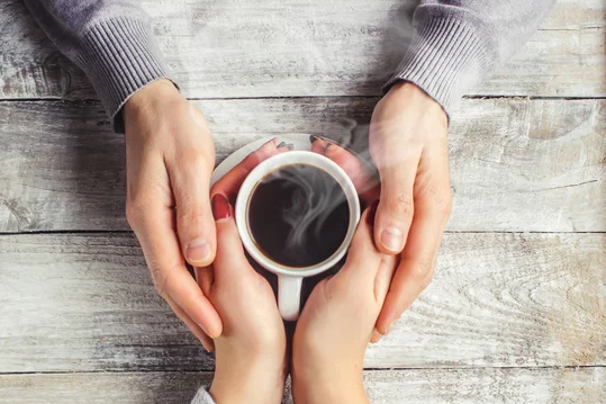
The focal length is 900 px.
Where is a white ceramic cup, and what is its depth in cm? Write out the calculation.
Position in the image: (277, 268)
Opposite edges: (286, 320), (299, 151)
Size in the image = sqrt((299 - 286)^2 + (320 - 151)^2) = 169 px
Actual size ≈ 11.0 cm
Depth = focal length * actual size / size in the image = 900 * 11.0 / 169 = 58.6 cm
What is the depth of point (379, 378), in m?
0.654
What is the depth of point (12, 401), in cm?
65.4
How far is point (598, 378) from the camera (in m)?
0.658
